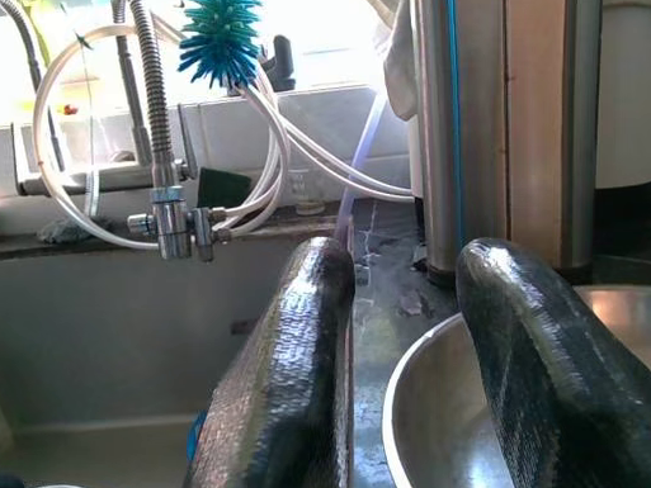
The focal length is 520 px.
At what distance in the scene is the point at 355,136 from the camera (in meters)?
0.543

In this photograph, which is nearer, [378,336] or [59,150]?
[378,336]

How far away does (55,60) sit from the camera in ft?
1.672

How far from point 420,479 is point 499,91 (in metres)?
0.214

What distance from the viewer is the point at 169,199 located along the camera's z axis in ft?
1.229

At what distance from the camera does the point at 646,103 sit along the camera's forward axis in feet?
1.267

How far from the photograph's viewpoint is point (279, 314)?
71 millimetres

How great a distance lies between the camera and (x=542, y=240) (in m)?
0.311

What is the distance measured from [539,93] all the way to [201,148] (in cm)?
37.3

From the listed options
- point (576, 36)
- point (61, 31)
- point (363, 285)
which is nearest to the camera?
point (576, 36)

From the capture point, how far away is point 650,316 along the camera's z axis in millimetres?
214

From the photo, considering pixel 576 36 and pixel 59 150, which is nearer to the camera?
pixel 576 36

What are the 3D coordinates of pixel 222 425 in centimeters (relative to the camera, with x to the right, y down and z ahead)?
(-1.2, 2.1, 5.9)

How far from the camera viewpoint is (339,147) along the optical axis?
1.808 ft

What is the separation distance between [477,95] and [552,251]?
0.109 m

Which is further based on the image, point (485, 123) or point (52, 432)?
point (52, 432)

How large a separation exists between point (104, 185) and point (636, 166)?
0.497 meters

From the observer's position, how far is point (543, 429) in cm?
6.2

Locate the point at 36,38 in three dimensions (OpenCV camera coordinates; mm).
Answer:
(-296, -211, 524)

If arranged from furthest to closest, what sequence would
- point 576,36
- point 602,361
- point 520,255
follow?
point 576,36, point 520,255, point 602,361

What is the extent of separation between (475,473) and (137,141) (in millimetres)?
461

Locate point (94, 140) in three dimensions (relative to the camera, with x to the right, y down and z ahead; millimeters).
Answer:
(-248, -112, 552)

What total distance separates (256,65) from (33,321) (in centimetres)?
40.7
